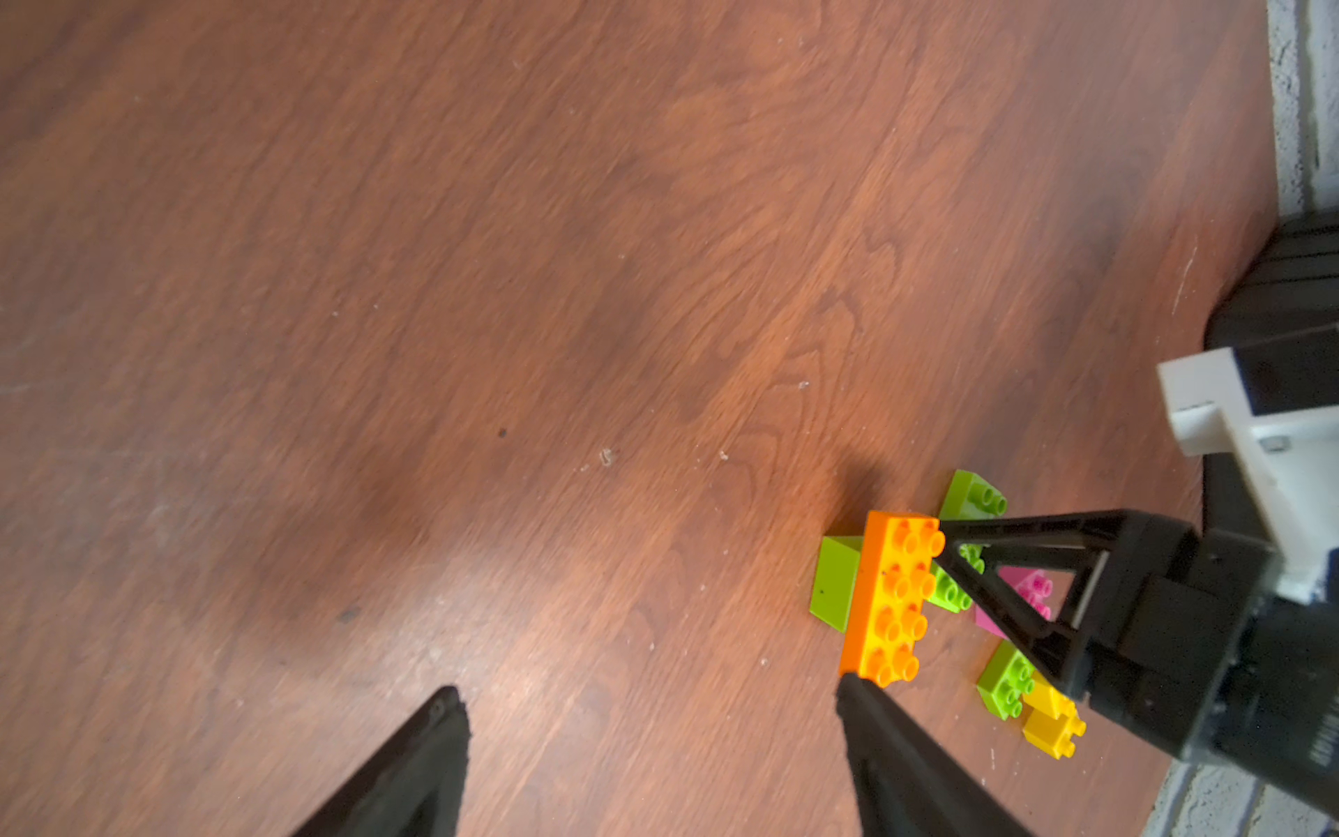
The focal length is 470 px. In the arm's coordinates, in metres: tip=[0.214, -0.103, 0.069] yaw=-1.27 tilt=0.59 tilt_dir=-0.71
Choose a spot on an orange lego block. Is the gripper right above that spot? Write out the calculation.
Orange lego block: pixel (904, 538)
Going straight down, the gripper lands at: (563, 572)
Offset right in the picture ≈ 0.118 m
Offset up in the picture ≈ 0.000 m
Picture right, in the arm's axes = (cos(yaw), sin(yaw)) = (cos(-1.27), sin(-1.27)) = (0.296, -0.955)
Picture up, in the arm's axes = (-sin(yaw), cos(yaw)) = (0.955, 0.296)
Move = offset right × picture right + offset up × picture up = 0.118 × (0.296, -0.955) + 0.000 × (0.955, 0.296) = (0.035, -0.113) m
Target = tip + move = (0.214, -0.103) + (0.035, -0.113) = (0.249, -0.216) m
Distance to move = √(0.035² + (-0.113)²) = 0.118 m
Lined up (within 0.02 m)? 0.118 ≥ 0.02, so no
